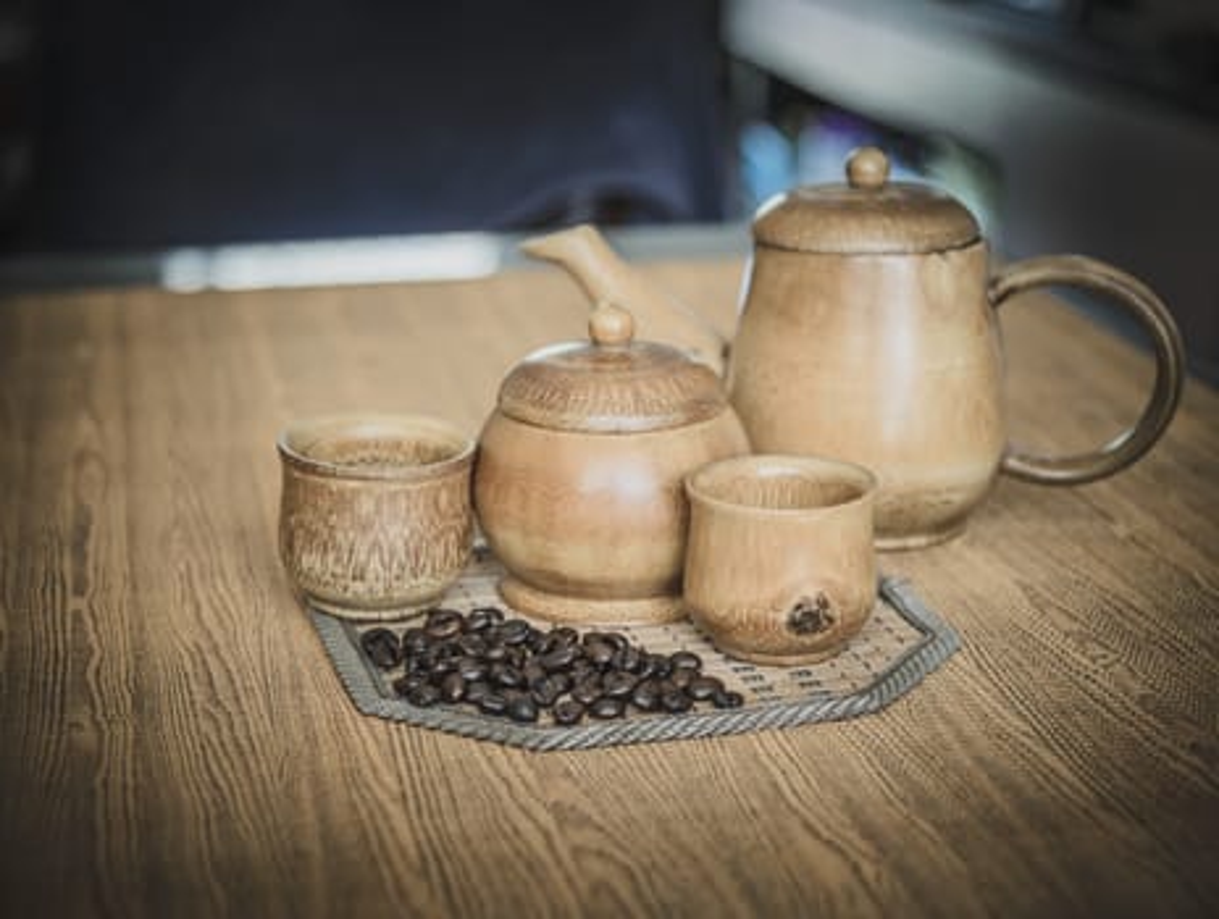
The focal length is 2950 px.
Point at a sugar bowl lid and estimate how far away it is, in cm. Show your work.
Pixel: (610, 382)
Opposite edges: (503, 384), (721, 387)
Size in pixels = sqrt((721 - 503)^2 + (387 - 384)^2) = 218 px
Real size ≈ 6.7 cm
Distance from the camera = focal length * real size / size in pixels = 2950 * 6.7 / 218 = 90.7 cm
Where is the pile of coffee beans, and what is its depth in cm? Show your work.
Pixel: (537, 670)
Opposite edges: (363, 647), (739, 694)
Size in pixels = sqrt((739 - 363)^2 + (694 - 647)^2) = 379 px
Real size ≈ 11.1 cm
Distance from the camera = focal length * real size / size in pixels = 2950 * 11.1 / 379 = 86.4 cm
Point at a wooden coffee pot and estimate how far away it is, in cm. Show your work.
Pixel: (884, 342)
Opposite edges: (526, 242), (1162, 431)
Size in pixels = sqrt((1162 - 526)^2 + (431 - 242)^2) = 663 px
Real size ≈ 21.7 cm
Distance from the camera = focal length * real size / size in pixels = 2950 * 21.7 / 663 = 96.6 cm
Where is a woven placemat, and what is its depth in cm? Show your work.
Pixel: (763, 689)
Opposite edges: (342, 678), (957, 647)
Size in pixels = sqrt((957 - 342)^2 + (678 - 647)^2) = 616 px
Real size ≈ 18.2 cm
Distance from the camera = focal length * real size / size in pixels = 2950 * 18.2 / 616 = 87.2 cm
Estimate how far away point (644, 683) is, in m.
0.856
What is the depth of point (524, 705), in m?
0.841
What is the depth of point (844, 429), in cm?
96.6
